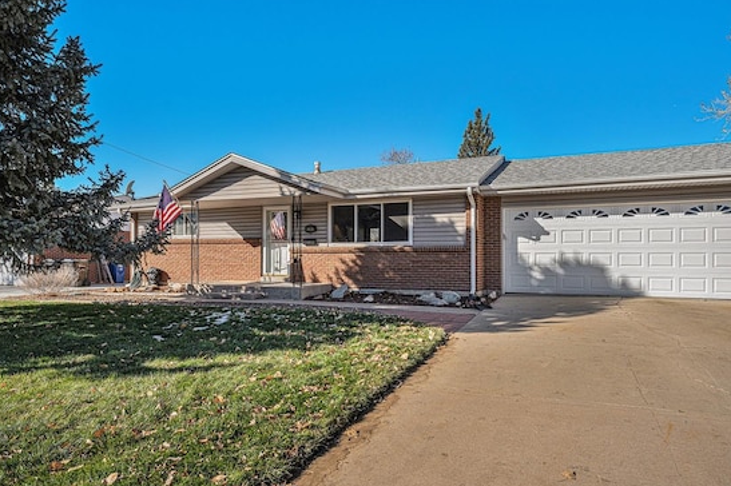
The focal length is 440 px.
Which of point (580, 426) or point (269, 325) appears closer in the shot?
point (580, 426)

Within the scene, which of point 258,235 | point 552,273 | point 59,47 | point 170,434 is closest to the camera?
point 170,434

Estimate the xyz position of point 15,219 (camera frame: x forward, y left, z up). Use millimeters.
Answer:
(6155, 4875, 326)

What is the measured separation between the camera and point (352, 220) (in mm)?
12431

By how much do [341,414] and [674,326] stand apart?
20.7 ft

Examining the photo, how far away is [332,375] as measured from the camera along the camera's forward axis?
176 inches

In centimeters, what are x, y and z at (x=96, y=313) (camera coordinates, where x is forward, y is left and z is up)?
(902, 550, -144)

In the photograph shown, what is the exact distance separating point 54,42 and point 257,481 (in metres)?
7.63

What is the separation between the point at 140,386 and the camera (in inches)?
168

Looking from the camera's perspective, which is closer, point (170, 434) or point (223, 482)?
point (223, 482)

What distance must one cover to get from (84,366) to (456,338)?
4.84 metres

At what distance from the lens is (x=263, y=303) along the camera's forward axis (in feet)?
33.9

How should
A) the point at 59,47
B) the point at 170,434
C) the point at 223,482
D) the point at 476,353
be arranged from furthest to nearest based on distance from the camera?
the point at 59,47
the point at 476,353
the point at 170,434
the point at 223,482

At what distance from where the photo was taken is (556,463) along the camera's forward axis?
9.16 ft

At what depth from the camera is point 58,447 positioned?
9.96ft

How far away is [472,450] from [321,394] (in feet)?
4.85

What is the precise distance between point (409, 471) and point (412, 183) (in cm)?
959

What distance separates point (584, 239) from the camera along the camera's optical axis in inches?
434

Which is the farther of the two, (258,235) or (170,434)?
(258,235)

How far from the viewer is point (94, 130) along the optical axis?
747 cm

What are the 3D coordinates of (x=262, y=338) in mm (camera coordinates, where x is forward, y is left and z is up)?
(6384, 1495, -1392)

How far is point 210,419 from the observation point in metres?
3.39

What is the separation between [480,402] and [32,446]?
345cm
